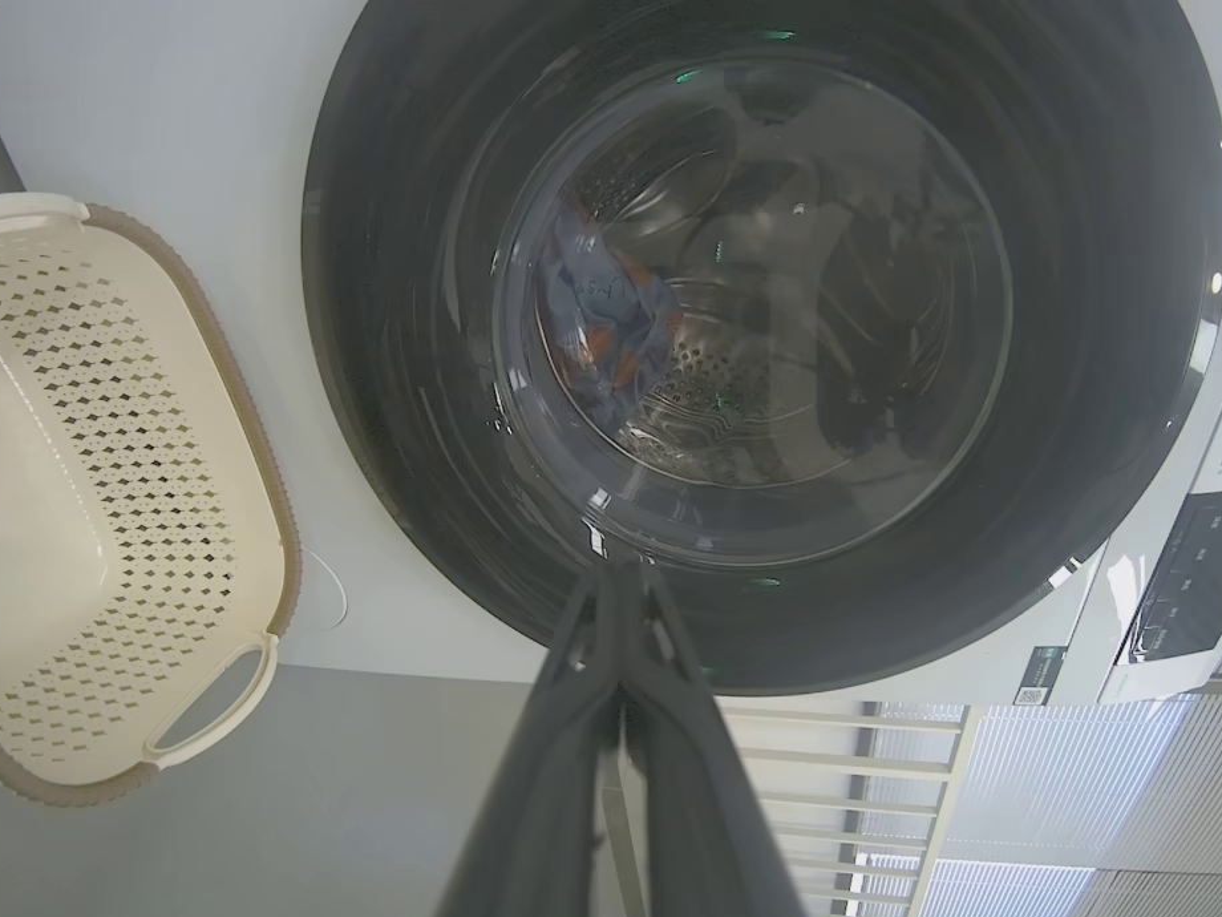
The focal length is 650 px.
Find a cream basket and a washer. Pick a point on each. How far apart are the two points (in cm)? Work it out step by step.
Cream basket: at (45, 553), depth ≈ 41.9 cm
Washer: at (299, 134), depth ≈ 34.1 cm
Difference in the image plane ≈ 31.9 cm
Depth difference = 41.9 − 34.1 = 7.8 cm
Total distance = √(difference in the image plane² + depth difference²) = √(31.9² + 7.8²) = 32.8 cm
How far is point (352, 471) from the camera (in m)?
0.455
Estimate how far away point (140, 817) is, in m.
0.466
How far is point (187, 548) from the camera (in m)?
0.459
